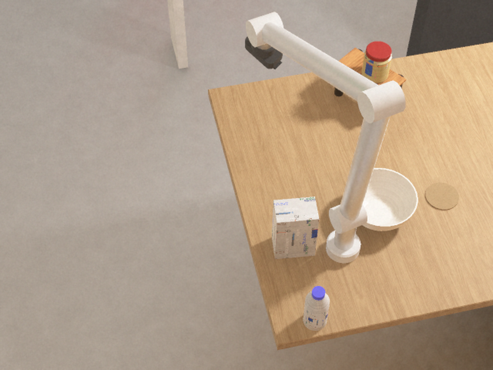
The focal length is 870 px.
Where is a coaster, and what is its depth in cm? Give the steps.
Pixel: (442, 196)
Edge pixels: (425, 196), (458, 196)
Size in pixels = 458 - 425 = 33 px
Physical size ≈ 8.7 cm
Distance = focal length * physical size / size in pixels = 870 * 8.7 / 33 = 229.4 cm
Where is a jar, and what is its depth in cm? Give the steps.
Pixel: (377, 62)
Edge pixels: (363, 59), (390, 64)
Size in pixels = sqrt((390 - 363)^2 + (64 - 59)^2) = 27 px
Physical size ≈ 7.2 cm
Distance = focal length * physical size / size in pixels = 870 * 7.2 / 27 = 232.0 cm
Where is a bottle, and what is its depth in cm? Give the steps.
Pixel: (316, 309)
Edge pixels: (304, 307), (328, 309)
Size in pixels = sqrt((328 - 304)^2 + (309 - 307)^2) = 24 px
Physical size ≈ 5.4 cm
Distance = focal length * physical size / size in pixels = 870 * 5.4 / 24 = 195.8 cm
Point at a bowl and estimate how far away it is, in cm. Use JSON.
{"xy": [389, 200], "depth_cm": 227.1}
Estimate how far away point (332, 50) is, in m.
3.606
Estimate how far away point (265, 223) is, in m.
2.235
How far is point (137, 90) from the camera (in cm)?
347.0
